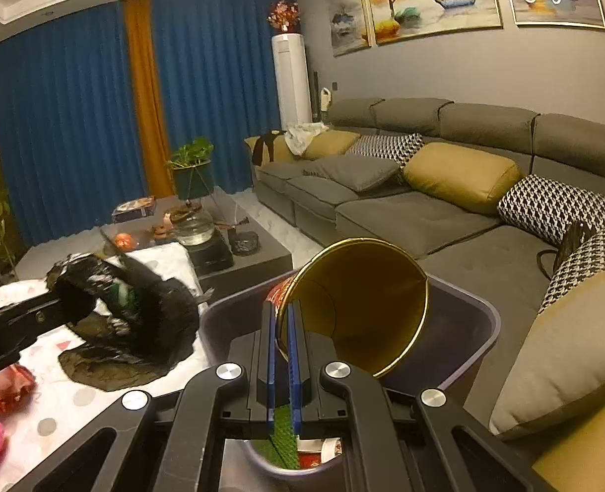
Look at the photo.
Question: Given 0.36 feet, is the point at (65, 419) nearer the camera than that?
A) No
B) Yes
Answer: A) No

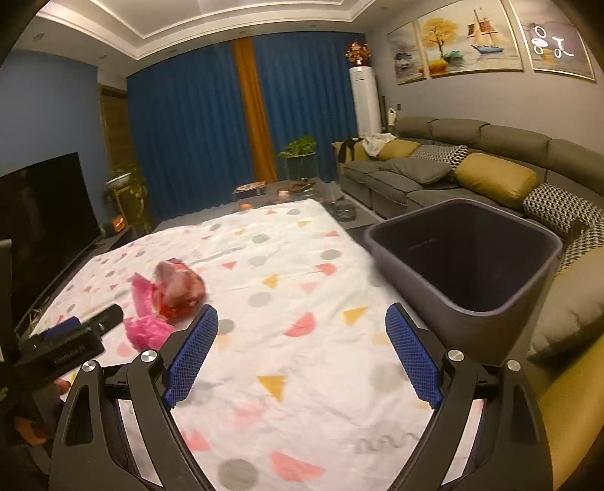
Question: Given 4 feet, is the point at (173, 141) nearer the camera than that?
A) No
B) Yes
Answer: A) No

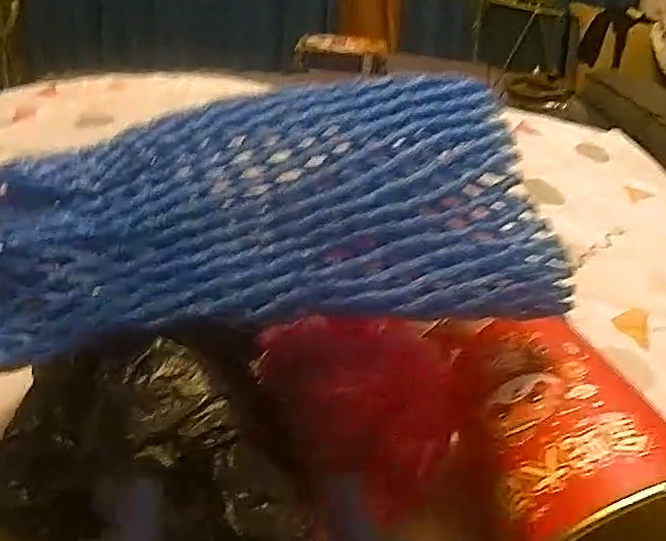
Question: Given 0.9 feet, is the point at (310, 140) nearer the camera than that?
A) Yes
B) No
Answer: A) Yes

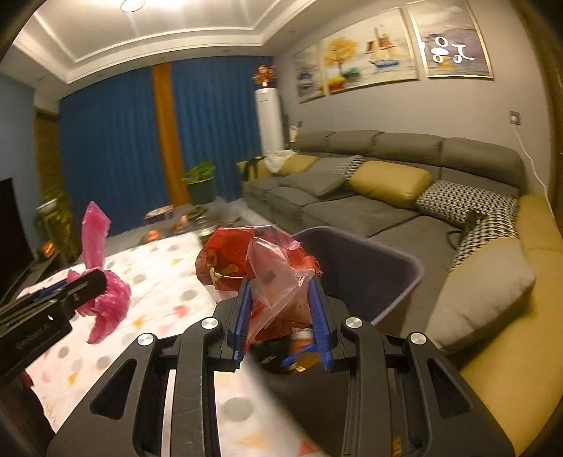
Question: Given 5 feet, is the point at (273, 76) nearer the camera than that?
A) Yes
B) No
Answer: B) No

